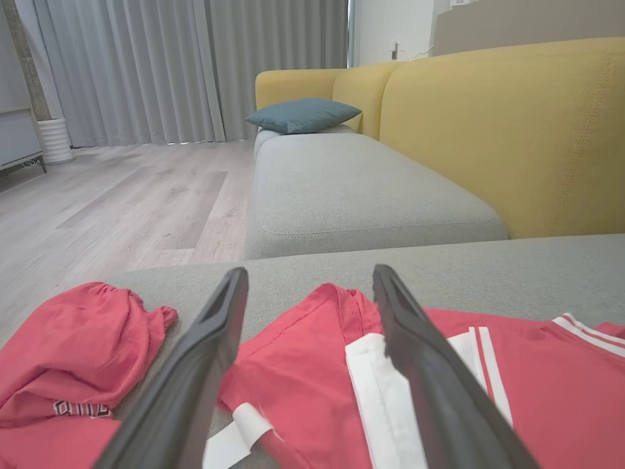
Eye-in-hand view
**For the log: distance between the yellow backrest at 543,129 and the garment at 543,403?**
0.62m

**Which is farther out, the surface at 103,148 or the garment at 543,403?**
The surface at 103,148

**Estimate, in the real 3D scene, the distance from the surface at 129,136 to the surface at 40,249.**
2.64m

